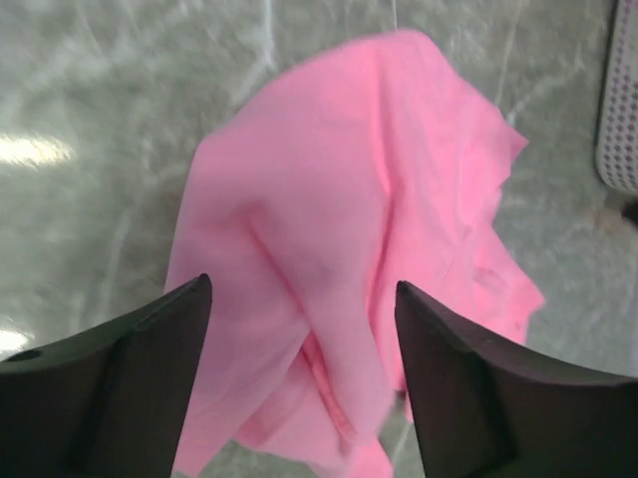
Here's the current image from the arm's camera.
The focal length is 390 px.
The scene depth at the spot at pixel 103,366 is 7.6 cm.
In this image, the depth of the spot at pixel 371,376 is roughly 25.9 cm.
The estimated depth of the spot at pixel 148,343 from the camera is 9.5 cm.
The depth of the spot at pixel 129,120 is 21.9 cm.
Along the camera's viewing axis, the spot at pixel 171,445 is 11.2 cm out.
When the spot at pixel 345,399 and the spot at pixel 94,132 are compared by distance to the camera, the closer is the spot at pixel 94,132.
